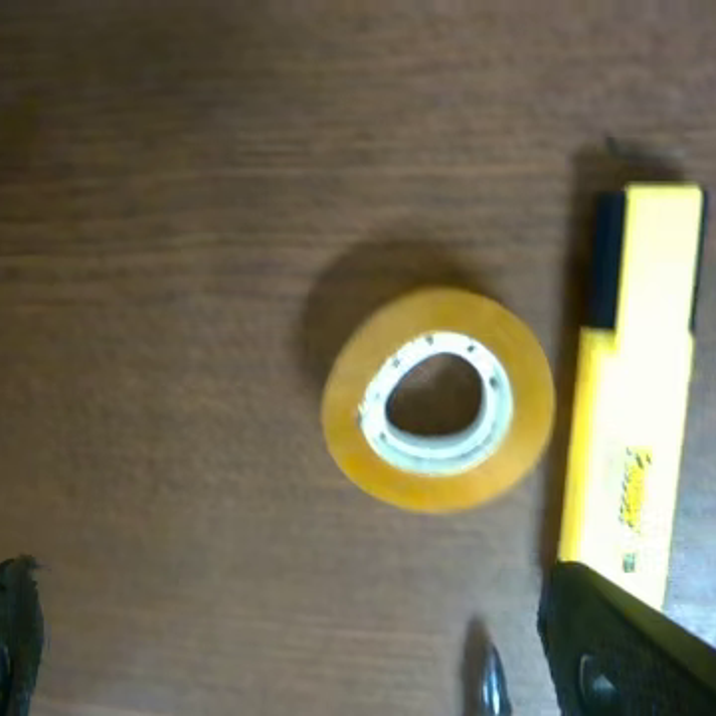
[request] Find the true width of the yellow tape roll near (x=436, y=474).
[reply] 2.2 inches.
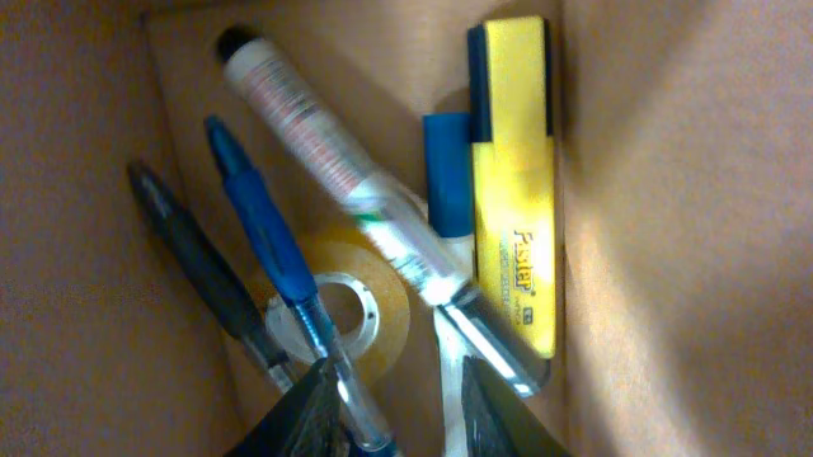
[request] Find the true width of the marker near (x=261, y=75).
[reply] 0.6 inches.
